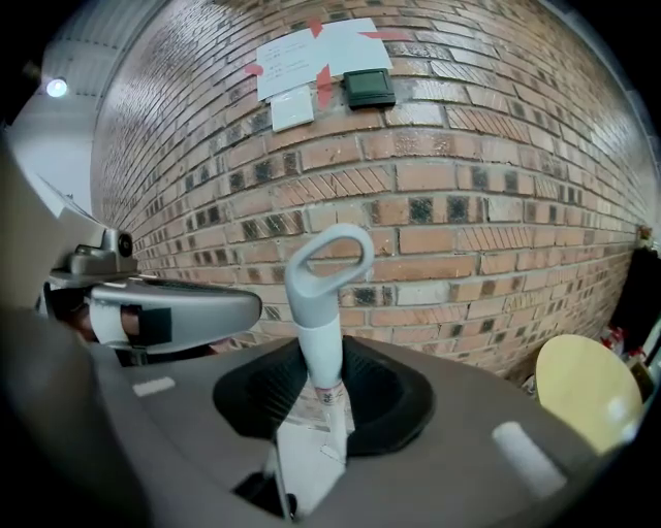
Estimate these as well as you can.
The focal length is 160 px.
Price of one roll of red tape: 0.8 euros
Prompt: Compute the depth of the brick wall at (466, 186) in camera coordinates. Tell me briefly.
Response: Somewhere near 226mm.

Prompt: Distance between the brick wall at (466, 186) and the spot at pixel (263, 263) please
Tell me briefly.
Response: ~478mm

Prompt: Need depth of the spot at pixel (263, 263) from the camera. Answer in a sentence.
Response: The camera is 375mm from the spot at pixel (263, 263).

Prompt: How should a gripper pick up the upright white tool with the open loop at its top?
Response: Grip it firmly by the loop or the shaft just below it, and lift it straight up.

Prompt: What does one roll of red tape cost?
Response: One roll of red tape costs 0.8 euros.

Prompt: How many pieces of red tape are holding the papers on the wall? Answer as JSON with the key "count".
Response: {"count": 4}

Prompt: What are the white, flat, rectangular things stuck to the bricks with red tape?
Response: They look like sheets of paper, at least one with writing on it.

Prompt: Depth of the spot at pixel (302, 182) from the viewer? Answer in a sentence.
Response: The depth is 293mm.

